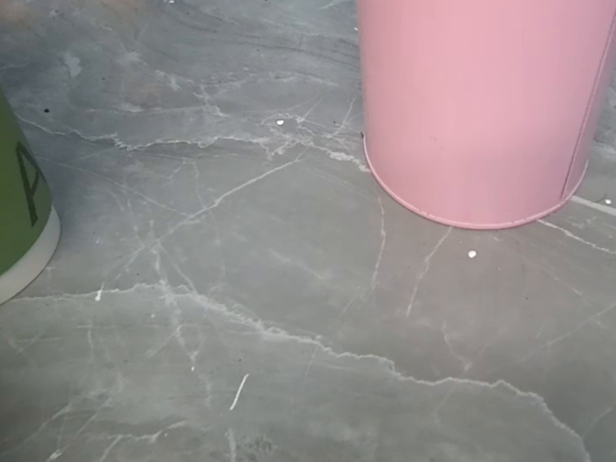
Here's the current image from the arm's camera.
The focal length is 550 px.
[request] Would pixel x=228, y=97 be more than 50 centimetres from the camera in this shot? Return a boolean.
[reply] False
[request] Compared with the pink metal bucket at x=483, y=15, is pixel x=572, y=310 farther from the camera? Return a boolean.
[reply] True
[request] Tell me the distance from the viewpoint to pixel x=34, y=101. Use cm.
[reply] 31.2 centimetres.
[request] Which is more close to camera, pixel x=552, y=404 or pixel x=466, y=237?
[reply] Pixel x=552, y=404.
[request] How far off is pixel x=231, y=396 from whoever took this picture? Use cm.
[reply] 19.6 centimetres.
[request] How far from the camera would you say pixel x=7, y=382 is? Use cm.
[reply] 21.1 centimetres.
